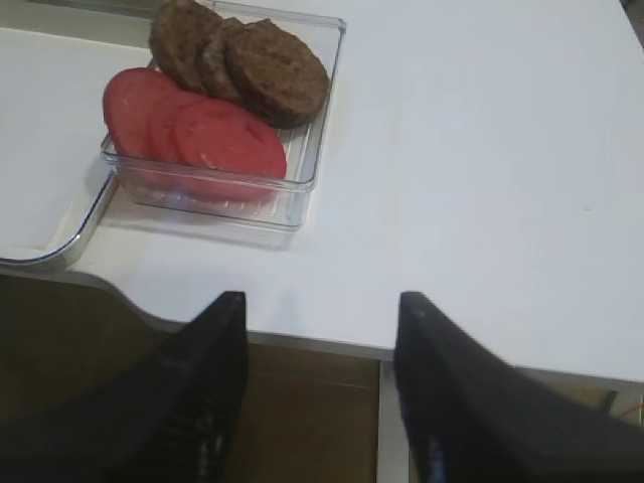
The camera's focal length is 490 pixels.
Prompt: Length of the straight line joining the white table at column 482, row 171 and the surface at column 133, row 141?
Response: Approx. 25.8 cm.

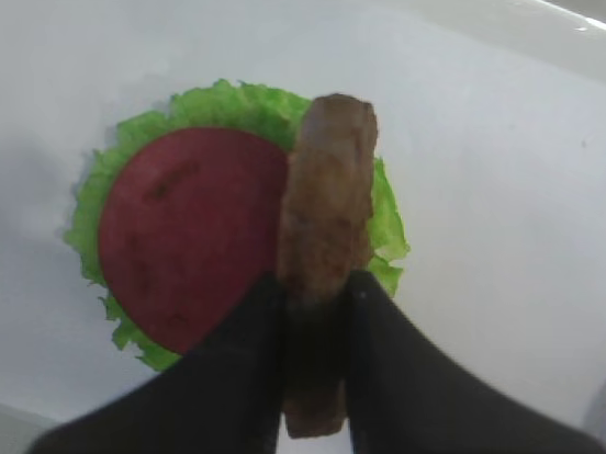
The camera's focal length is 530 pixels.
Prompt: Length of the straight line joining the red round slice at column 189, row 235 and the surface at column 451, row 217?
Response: Approx. 10.6 cm.

